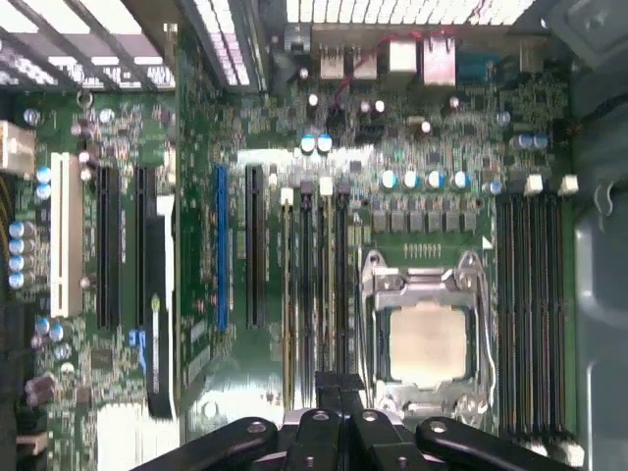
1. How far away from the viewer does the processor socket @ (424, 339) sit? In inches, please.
8.5 in
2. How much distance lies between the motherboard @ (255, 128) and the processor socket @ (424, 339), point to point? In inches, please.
6.0 in
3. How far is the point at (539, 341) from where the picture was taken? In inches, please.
8.7 in
